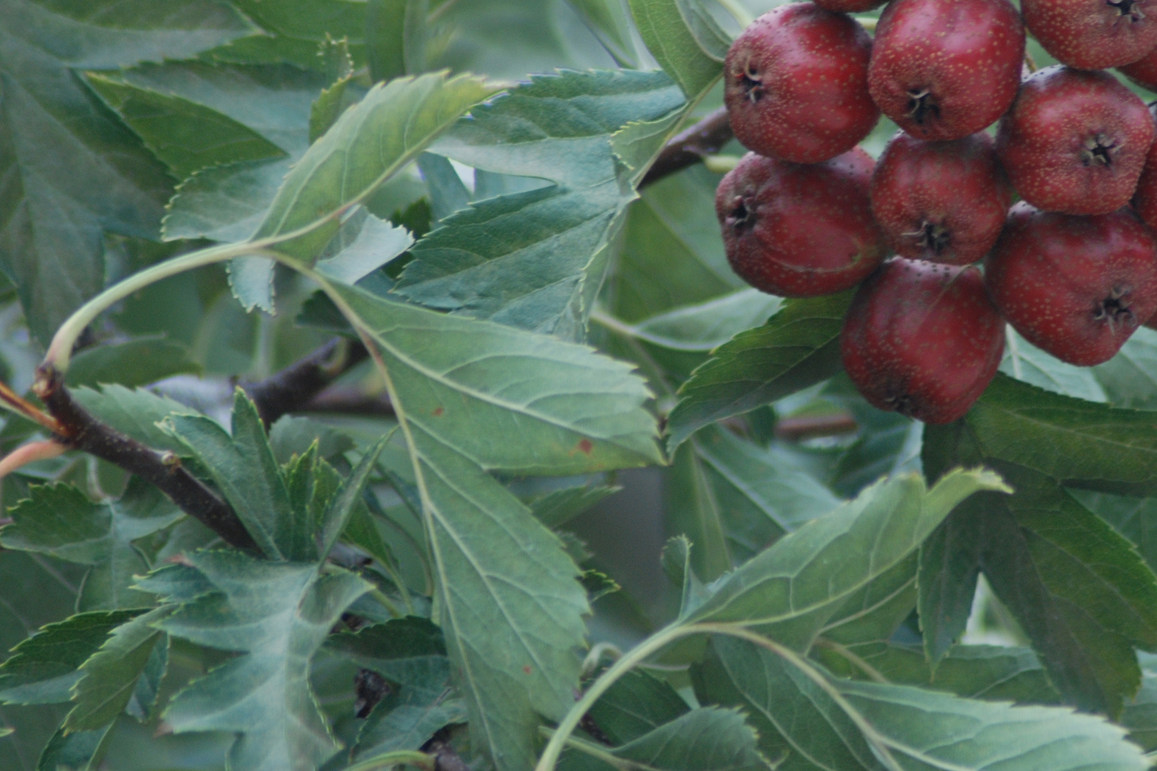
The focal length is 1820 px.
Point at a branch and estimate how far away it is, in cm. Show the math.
Location: (138, 460)
Edges: (33, 385), (257, 546)
Apparent size = √((257 − 33)² + (546 − 385)²) = 276 px
Real size ≈ 2.6 cm
Distance from the camera = focal length × real size ÷ apparent size = 1820 × 2.6 ÷ 276 = 17.1 cm
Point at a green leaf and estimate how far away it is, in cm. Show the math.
Location: (763, 365)
Edges: (667, 427), (852, 296)
Apparent size = √((852 − 667)² + (427 − 296)²) = 227 px
Real size ≈ 2.3 cm
Distance from the camera = focal length × real size ÷ apparent size = 1820 × 2.3 ÷ 227 = 18.4 cm
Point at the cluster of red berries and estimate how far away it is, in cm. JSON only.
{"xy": [1055, 123], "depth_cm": 17.2}
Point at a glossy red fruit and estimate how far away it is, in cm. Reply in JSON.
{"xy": [1074, 280], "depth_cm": 17.5}
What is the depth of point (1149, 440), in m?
0.182
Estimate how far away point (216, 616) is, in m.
0.164
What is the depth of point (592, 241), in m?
0.180
